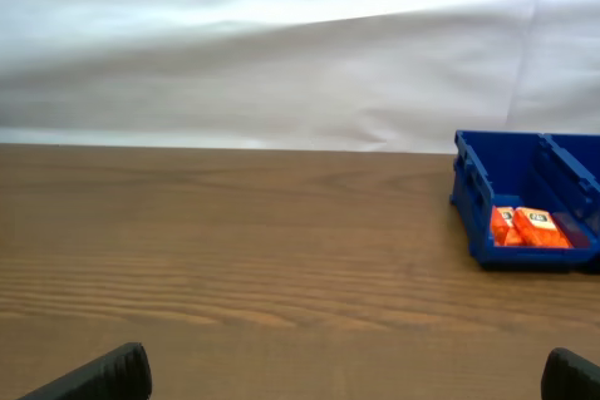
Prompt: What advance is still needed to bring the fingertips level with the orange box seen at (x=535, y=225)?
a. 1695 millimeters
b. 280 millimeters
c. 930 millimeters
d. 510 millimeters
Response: b

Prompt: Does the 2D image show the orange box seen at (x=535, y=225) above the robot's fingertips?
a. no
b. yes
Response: b

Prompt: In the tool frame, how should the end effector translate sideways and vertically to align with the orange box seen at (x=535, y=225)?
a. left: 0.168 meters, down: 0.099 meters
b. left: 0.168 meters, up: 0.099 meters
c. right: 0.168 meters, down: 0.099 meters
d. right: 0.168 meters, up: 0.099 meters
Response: c

